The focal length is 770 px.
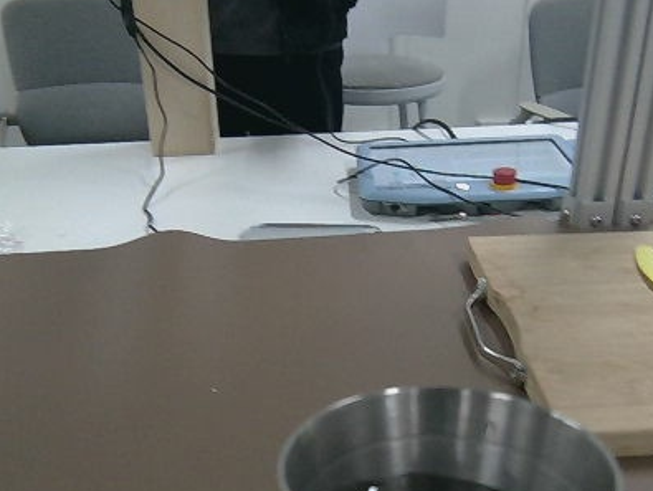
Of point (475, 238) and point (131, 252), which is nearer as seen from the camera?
point (475, 238)

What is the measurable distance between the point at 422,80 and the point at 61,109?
101.0cm

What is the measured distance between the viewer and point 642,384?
382mm

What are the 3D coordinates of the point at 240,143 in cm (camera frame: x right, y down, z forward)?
(-13.6, -16.2, 125.4)

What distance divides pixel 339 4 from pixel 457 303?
1.090 metres

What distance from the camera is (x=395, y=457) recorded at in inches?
7.15

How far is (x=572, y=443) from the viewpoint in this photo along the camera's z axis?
17.0 centimetres

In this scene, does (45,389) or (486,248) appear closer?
(45,389)

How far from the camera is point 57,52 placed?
219.8cm

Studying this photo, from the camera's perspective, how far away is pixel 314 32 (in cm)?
146.1

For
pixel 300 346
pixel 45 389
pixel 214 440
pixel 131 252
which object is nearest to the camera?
pixel 214 440

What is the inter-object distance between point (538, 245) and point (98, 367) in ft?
1.012

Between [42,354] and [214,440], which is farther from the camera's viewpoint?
[42,354]

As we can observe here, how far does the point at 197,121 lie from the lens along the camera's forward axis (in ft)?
3.882

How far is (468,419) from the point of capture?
0.603 feet

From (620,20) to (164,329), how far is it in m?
0.379

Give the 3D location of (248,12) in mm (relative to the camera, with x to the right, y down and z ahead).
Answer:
(-138, -418, 1432)

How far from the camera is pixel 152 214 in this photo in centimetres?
97.4

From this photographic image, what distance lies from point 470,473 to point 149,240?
1.516 ft

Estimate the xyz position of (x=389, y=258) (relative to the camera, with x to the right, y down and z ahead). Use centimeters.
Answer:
(4.7, 1.0, 57.5)

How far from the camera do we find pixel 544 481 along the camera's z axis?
17.2cm

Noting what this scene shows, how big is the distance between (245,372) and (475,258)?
191mm

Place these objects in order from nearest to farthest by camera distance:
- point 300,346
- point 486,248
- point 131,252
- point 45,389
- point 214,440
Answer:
point 214,440 < point 45,389 < point 300,346 < point 486,248 < point 131,252
